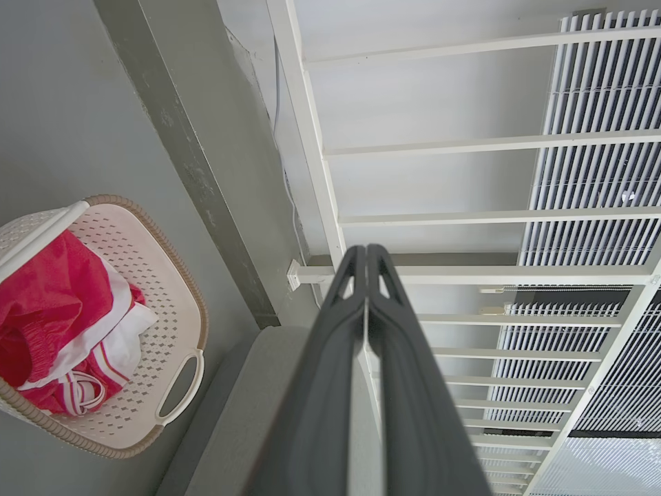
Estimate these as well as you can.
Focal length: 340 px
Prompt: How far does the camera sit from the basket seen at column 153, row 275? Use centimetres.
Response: 49.8 cm

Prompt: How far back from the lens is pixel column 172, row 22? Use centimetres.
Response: 55.6 cm

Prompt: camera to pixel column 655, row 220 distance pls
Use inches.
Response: 29.0 in

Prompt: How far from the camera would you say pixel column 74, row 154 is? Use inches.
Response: 18.8 in

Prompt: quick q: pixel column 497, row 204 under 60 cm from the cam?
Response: no

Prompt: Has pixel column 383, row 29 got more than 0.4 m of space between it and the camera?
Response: yes

